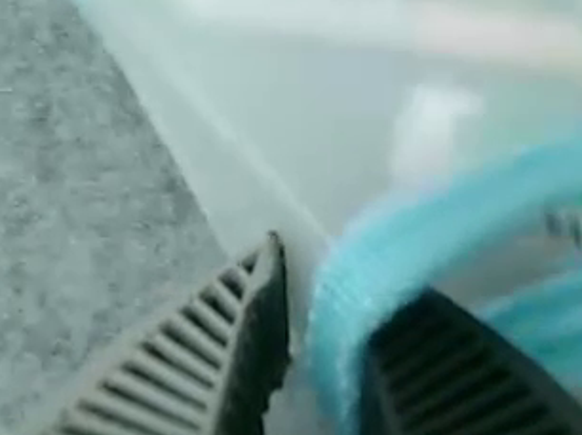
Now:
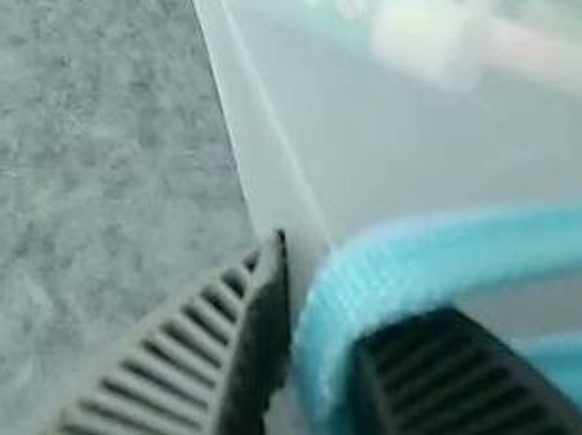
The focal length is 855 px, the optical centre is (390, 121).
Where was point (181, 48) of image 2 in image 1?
[77, 78]
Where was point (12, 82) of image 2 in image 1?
out of view
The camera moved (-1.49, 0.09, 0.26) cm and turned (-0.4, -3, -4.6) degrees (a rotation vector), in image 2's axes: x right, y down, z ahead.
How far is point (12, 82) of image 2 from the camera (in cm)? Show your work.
Same point in image 1: out of view, so can't triangulate
Estimated depth ≈ 25.0 cm
